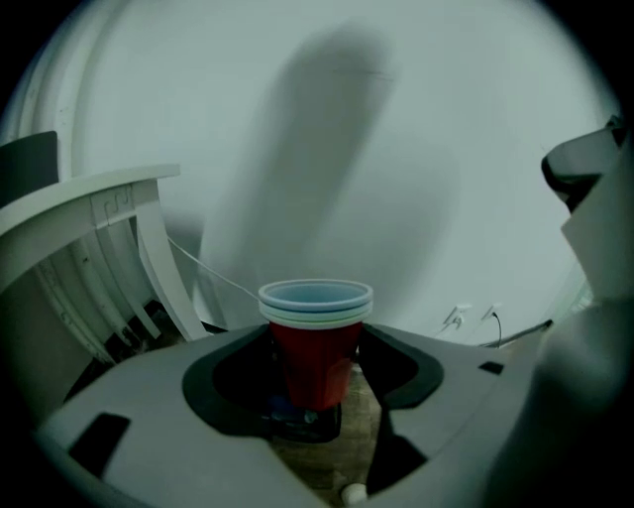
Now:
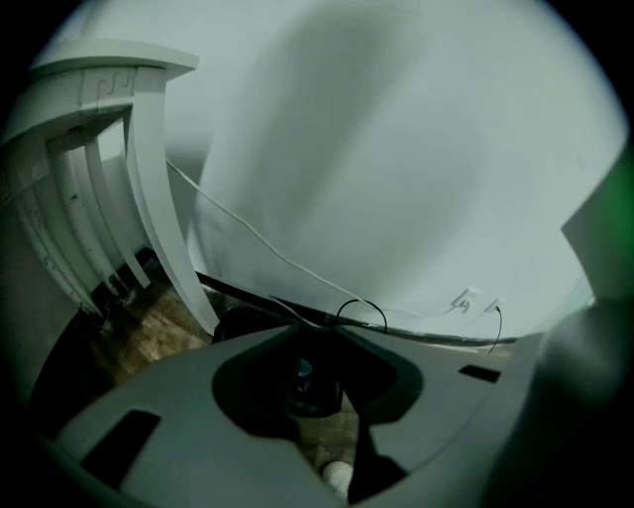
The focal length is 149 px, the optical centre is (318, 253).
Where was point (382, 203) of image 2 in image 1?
[352, 258]
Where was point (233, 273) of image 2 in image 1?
[237, 322]
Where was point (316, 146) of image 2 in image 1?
[289, 222]
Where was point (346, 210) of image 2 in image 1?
[323, 267]
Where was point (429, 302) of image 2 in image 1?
[420, 325]
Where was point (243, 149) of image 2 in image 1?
[231, 227]
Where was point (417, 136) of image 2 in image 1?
[371, 198]
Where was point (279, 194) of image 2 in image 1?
[267, 261]
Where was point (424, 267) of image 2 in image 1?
[404, 299]
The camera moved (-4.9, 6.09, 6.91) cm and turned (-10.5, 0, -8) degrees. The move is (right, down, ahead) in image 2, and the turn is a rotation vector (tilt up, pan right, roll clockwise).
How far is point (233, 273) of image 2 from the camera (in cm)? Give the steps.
In image 1: (237, 322)
Lens distortion: too large to triangulate
Estimated depth ≈ 51.5 cm
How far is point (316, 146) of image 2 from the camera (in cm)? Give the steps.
In image 1: (289, 222)
Lens distortion: too large to triangulate
Estimated depth ≈ 24.5 cm
